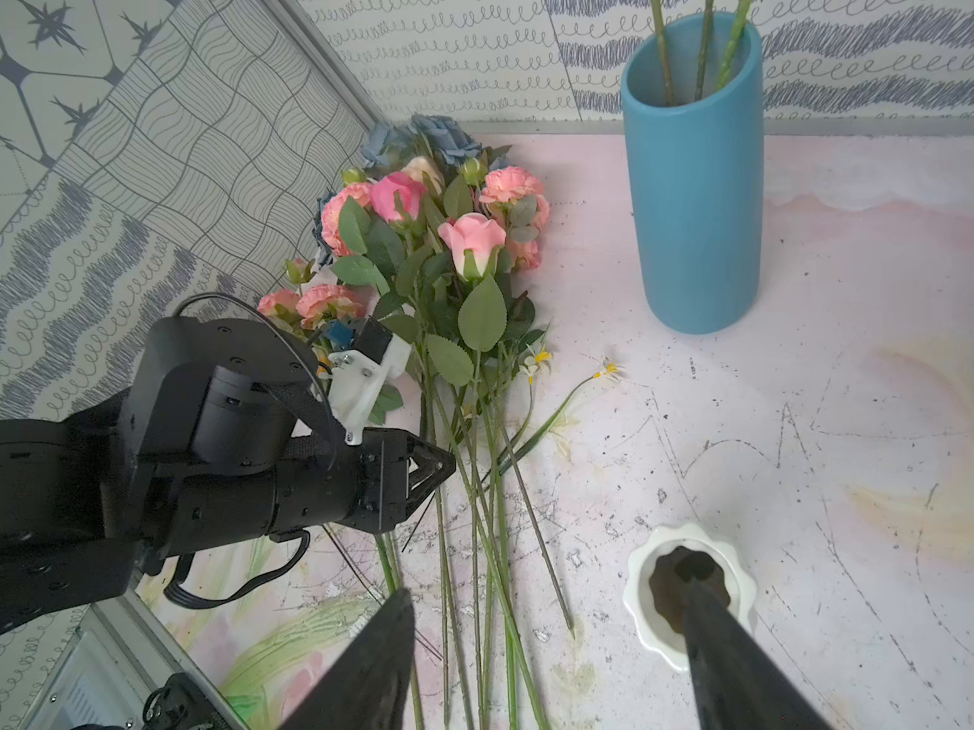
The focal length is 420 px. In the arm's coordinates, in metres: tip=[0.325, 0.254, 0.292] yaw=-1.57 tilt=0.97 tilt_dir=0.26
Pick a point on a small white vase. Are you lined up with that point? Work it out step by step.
Small white vase: pixel (660, 639)
Going straight down, the gripper lands at: (625, 602)
Error right in the image ~ 0.013 m
Error up in the image ~ -0.013 m
Image right, in the arm's axes = (cos(yaw), sin(yaw)) = (cos(-1.57), sin(-1.57)) = (0.001, -1.000)
Image up, in the arm's axes = (-sin(yaw), cos(yaw)) = (1.000, 0.001)
Move = error right * image right + error up * image up = 0.013 * (0.001, -1.000) + (-0.013) * (1.000, 0.001) = (-0.013, -0.013) m
Target = tip + move = (0.325, 0.254) + (-0.013, -0.013) = (0.312, 0.241) m
Distance to move = sqrt((-0.013)**2 + (-0.013)**2) = 0.018 m
Lined up (within 0.02 m)? 0.018 < 0.02, so yes
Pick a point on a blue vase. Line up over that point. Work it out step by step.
Blue vase: pixel (694, 147)
Going straight down, the gripper lands at: (625, 602)
Error right in the image ~ 0.057 m
Error up in the image ~ 0.201 m
Image right, in the arm's axes = (cos(yaw), sin(yaw)) = (cos(-1.57), sin(-1.57)) = (0.001, -1.000)
Image up, in the arm's axes = (-sin(yaw), cos(yaw)) = (1.000, 0.001)
Move = error right * image right + error up * image up = 0.057 * (0.001, -1.000) + 0.201 * (1.000, 0.001) = (0.201, -0.057) m
Target = tip + move = (0.325, 0.254) + (0.201, -0.057) = (0.526, 0.197) m
Distance to move = sqrt(0.201**2 + (-0.057)**2) = 0.209 m
Lined up before moving (within 0.02 m)? 0.209 >= 0.02, so no
